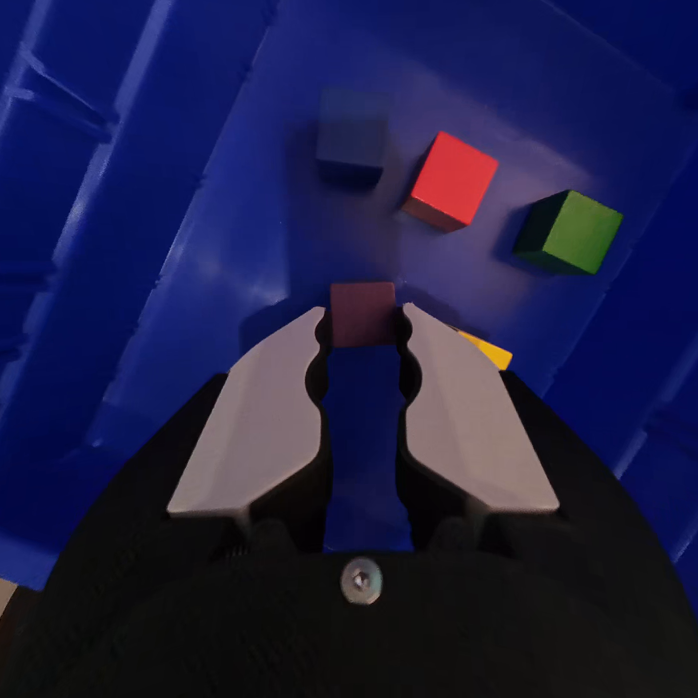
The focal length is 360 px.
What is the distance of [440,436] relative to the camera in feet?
0.25

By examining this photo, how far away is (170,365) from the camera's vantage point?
16.5 cm

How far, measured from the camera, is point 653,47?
5.14 inches

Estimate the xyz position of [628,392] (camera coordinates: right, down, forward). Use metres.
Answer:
(0.108, 0.016, 0.133)

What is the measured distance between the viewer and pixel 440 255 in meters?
0.16

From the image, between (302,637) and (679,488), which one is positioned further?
(679,488)

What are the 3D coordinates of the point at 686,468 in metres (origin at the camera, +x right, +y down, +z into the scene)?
(0.105, 0.037, 0.108)

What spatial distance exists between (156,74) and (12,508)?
6.02 inches

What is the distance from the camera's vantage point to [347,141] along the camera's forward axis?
0.12m

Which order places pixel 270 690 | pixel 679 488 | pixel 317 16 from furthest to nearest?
pixel 317 16 → pixel 679 488 → pixel 270 690

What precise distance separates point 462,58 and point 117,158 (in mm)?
135

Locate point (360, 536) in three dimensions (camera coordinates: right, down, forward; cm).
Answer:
(0.7, 9.4, 18.7)

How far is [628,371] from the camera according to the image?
13.6cm

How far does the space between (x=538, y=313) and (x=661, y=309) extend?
0.147 ft

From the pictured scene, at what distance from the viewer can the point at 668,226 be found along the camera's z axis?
0.473 feet

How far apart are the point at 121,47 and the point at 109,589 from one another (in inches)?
4.68

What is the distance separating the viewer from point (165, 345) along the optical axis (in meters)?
0.16

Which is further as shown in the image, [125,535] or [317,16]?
[317,16]

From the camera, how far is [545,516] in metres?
0.06

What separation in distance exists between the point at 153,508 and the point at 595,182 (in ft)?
0.64

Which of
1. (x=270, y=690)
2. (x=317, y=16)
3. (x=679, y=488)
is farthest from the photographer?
(x=317, y=16)

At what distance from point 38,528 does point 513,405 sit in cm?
16.4

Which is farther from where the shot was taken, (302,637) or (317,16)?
(317,16)
